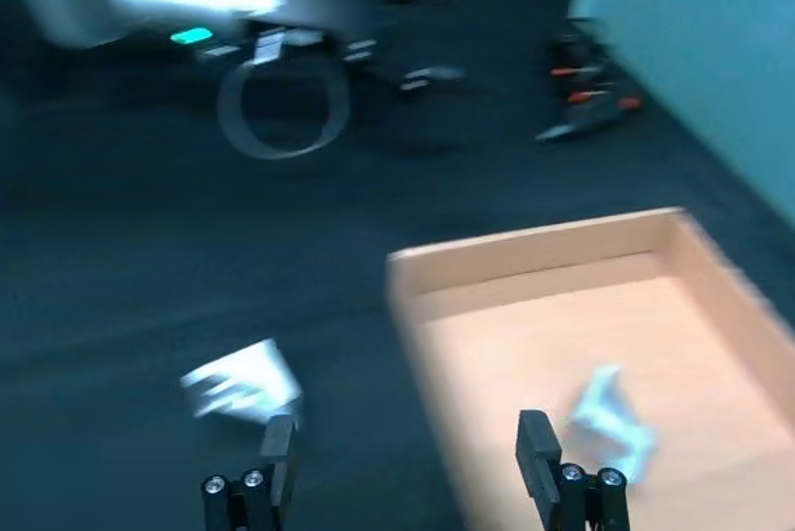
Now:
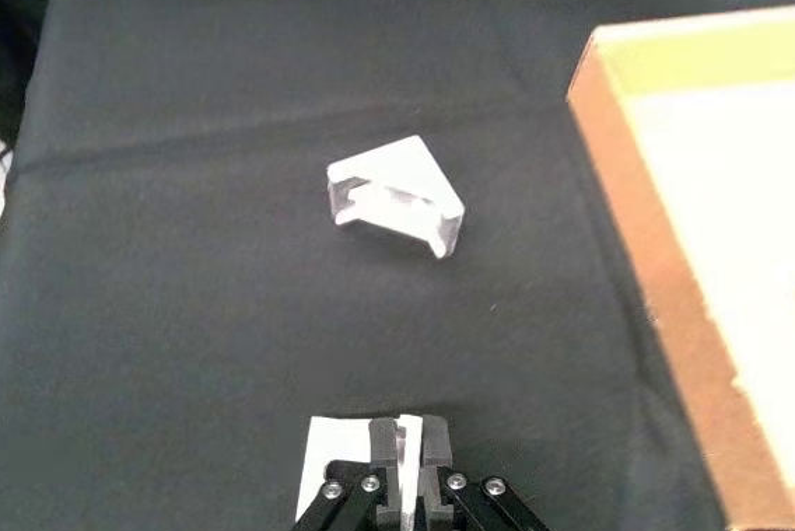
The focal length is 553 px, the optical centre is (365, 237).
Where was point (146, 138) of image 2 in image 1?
[42, 349]
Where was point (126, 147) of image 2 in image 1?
[24, 358]
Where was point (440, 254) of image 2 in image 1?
hidden
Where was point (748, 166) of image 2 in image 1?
[527, 343]
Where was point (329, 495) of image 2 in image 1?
on the gripper
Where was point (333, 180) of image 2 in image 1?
[190, 382]
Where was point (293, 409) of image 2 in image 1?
out of view
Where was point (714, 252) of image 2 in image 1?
[502, 417]
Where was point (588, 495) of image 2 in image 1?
out of view
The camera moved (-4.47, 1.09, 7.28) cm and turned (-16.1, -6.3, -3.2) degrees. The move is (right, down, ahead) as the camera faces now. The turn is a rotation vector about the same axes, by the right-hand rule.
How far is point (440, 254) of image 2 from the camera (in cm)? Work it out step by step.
Same point in image 1: hidden, so can't triangulate
Estimated depth ≈ 23.3 cm
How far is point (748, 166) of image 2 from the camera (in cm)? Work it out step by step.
Same point in image 1: (527, 343)
Lens distortion: small
With the camera's turn undone = (527, 343) rotated by (16.1, 6.3, 3.2) degrees = (590, 198)
Shift in x = 590 - 748 = -158 px
Pixels from centre = 590 - 365 = 225 px
Depth = (focal length · move right - pixels from centre · move ahead) / shift = (553 · (-4.47) - 225 · 7.28) / (-158) = (-2471.91 - 1638) / (-158) = -4109.91 / (-158) = 26.0 cm
